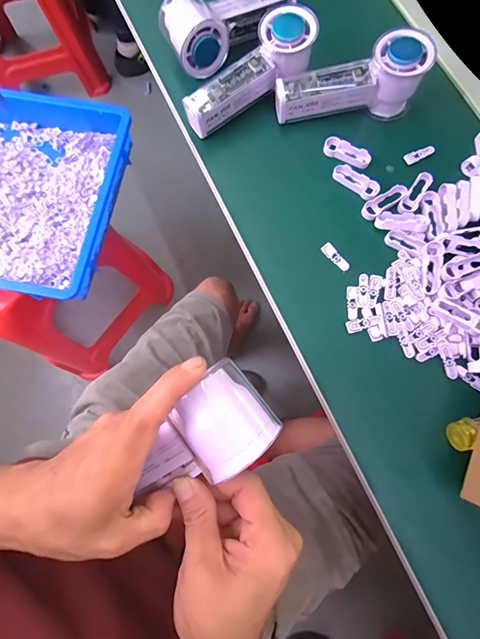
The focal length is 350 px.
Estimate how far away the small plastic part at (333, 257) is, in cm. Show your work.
Endpoints: (323, 245), (347, 271)
Physical span ≈ 3.6 cm
Span in pixels = √((347 − 323)² + (271 − 245)²) = 35 px
Depth = focal length × physical span / span in pixels = 350 × 3.6 / 35 = 36.0 cm
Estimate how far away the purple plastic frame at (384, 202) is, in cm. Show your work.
Endpoints: (362, 216), (405, 186)
Physical span ≈ 5.5 cm
Span in pixels = √((405 − 362)² + (216 − 186)²) = 52 px
Depth = focal length × physical span / span in pixels = 350 × 5.5 / 52 = 37.0 cm
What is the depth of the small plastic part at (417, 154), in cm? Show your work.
Endpoints: (404, 161), (435, 148)
Physical span ≈ 3.6 cm
Span in pixels = √((435 − 404)² + (161 − 148)²) = 34 px
Depth = focal length × physical span / span in pixels = 350 × 3.6 / 34 = 37.1 cm
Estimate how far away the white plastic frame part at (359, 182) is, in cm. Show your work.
Endpoints: (334, 167), (377, 195)
Physical span ≈ 5.4 cm
Span in pixels = √((377 − 334)² + (195 − 167)²) = 51 px
Depth = focal length × physical span / span in pixels = 350 × 5.4 / 51 = 37.1 cm
